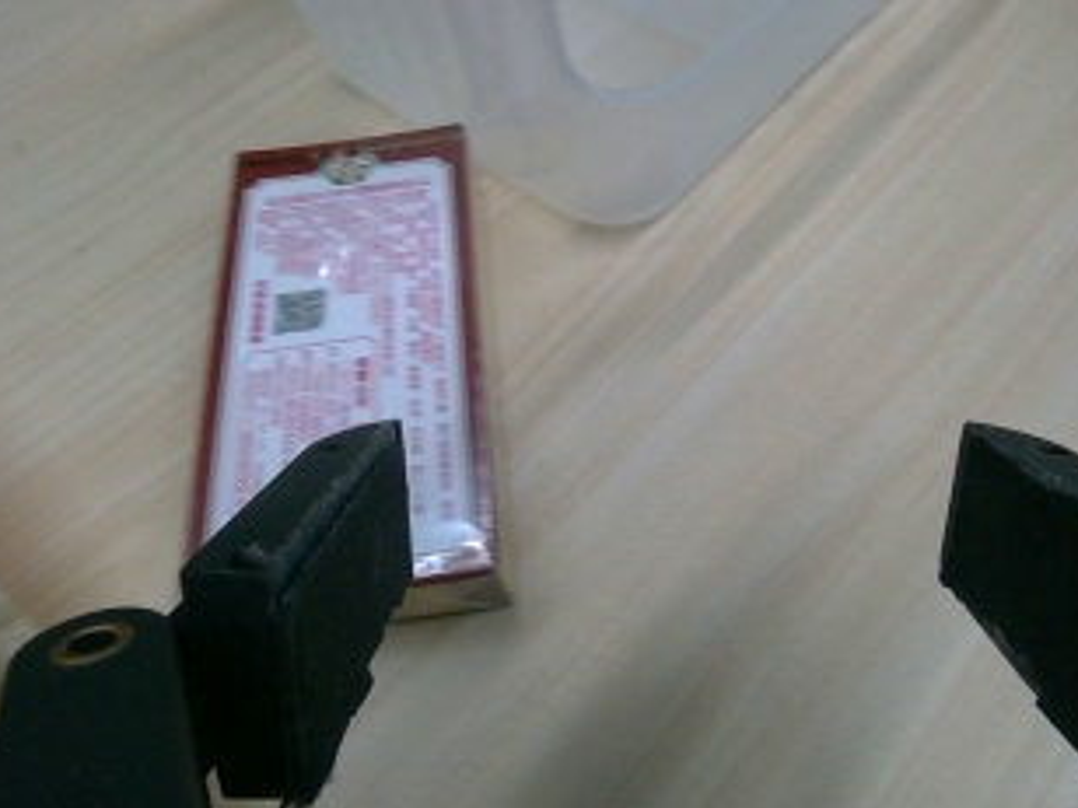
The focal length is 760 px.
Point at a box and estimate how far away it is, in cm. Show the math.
Location: (348, 358)
Edges: (208, 391), (479, 367)
Size in pixels = sqrt((479 - 208)^2 + (391 - 367)^2) = 272 px
True size: about 5.9 cm
Depth = focal length * true size / size in pixels = 760 * 5.9 / 272 = 16.5 cm
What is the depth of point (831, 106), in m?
0.229
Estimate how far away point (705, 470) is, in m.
0.174
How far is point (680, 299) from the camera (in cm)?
19.7
